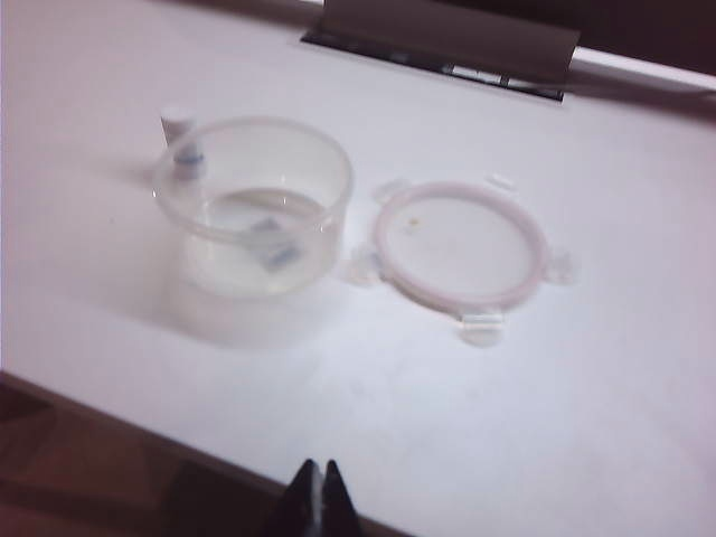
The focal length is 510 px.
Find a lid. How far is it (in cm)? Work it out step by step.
Location: (459, 246)
Opposite edges: (376, 227), (545, 269)
Span in pixels = sqrt((545 - 376)^2 + (269 - 227)^2) = 174 px
Real span ≈ 15.4 cm
Depth = focal length * real span / span in pixels = 510 * 15.4 / 174 = 45.1 cm
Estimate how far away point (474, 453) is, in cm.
33.6
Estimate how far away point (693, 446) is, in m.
0.35
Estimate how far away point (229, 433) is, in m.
0.33
